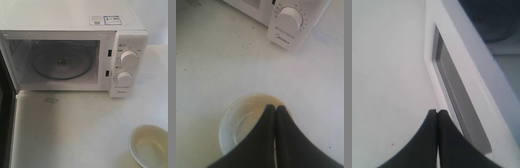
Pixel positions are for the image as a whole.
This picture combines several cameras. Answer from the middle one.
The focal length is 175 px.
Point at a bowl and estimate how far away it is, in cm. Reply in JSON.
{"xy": [240, 124], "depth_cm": 33.5}
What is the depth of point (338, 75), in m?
0.43
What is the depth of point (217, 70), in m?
0.38
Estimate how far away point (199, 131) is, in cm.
31.8
